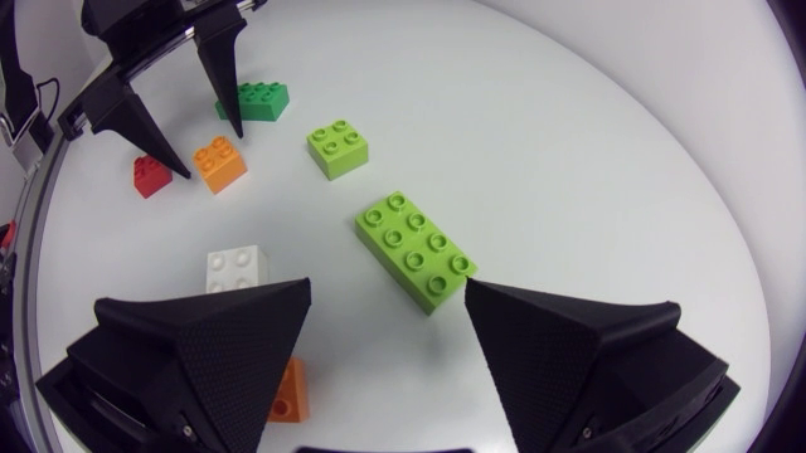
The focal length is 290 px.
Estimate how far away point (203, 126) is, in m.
0.22
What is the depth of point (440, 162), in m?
0.20
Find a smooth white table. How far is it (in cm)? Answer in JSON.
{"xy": [567, 151], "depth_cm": 22.5}
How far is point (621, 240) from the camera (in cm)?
17.4
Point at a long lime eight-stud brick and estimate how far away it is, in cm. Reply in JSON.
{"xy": [416, 249], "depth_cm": 14.5}
